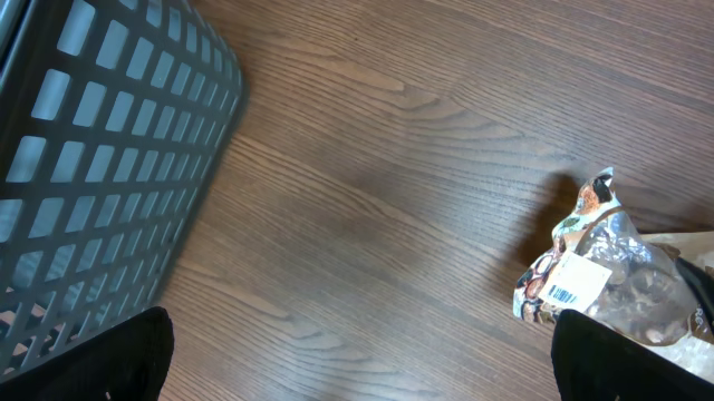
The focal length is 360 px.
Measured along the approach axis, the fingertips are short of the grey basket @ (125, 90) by 174 millimeters.
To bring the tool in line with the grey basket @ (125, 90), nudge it left.
